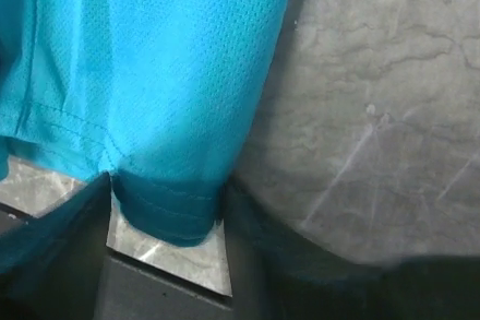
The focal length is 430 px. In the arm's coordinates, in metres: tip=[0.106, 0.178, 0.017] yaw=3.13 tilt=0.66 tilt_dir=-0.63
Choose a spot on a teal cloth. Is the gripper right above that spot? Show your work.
Teal cloth: at (79, 23)
Going straight down, the gripper lands at: (165, 184)
Error right in the image ≈ -0.037 m
Error up in the image ≈ 0.051 m
Image right, in the arm's axes = (cos(yaw), sin(yaw)) = (cos(3.13), sin(3.13)) = (-1.000, 0.012)
Image up, in the arm's axes = (-sin(yaw), cos(yaw)) = (-0.012, -1.000)
Move = error right · image right + error up · image up = -0.037 · (-1.000, 0.012) + 0.051 · (-0.012, -1.000) = (0.036, -0.051) m
New position = tip + move = (0.106, 0.178) + (0.036, -0.051) = (0.142, 0.127) m
Length of the move = √(0.036² + (-0.051)²) = 0.062 m
Lined up (within 0.02 m)? 0.062 ≥ 0.02, so no
